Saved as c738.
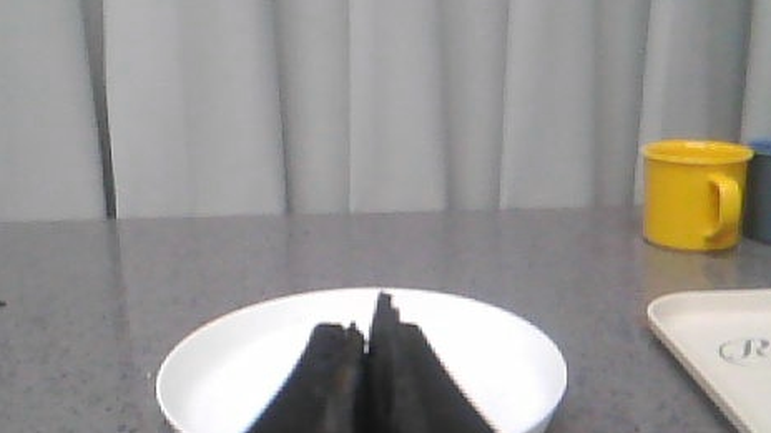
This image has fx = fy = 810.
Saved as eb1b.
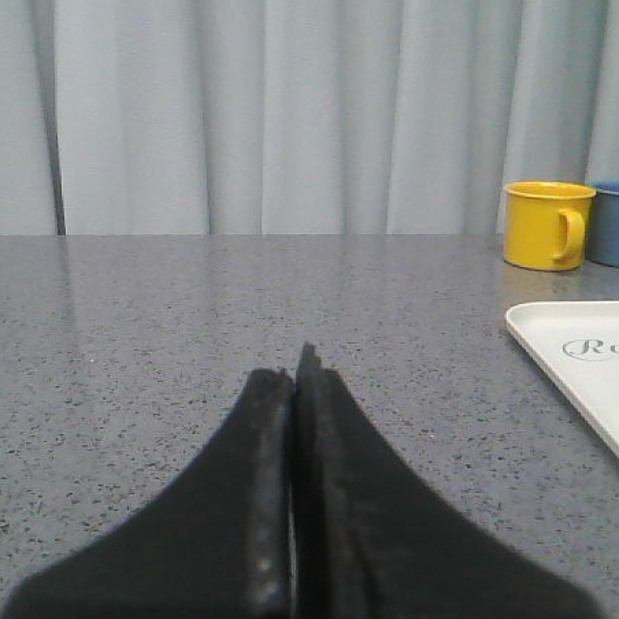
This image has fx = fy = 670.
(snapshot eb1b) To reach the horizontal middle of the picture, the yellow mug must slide left.
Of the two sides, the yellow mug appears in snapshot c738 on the right.
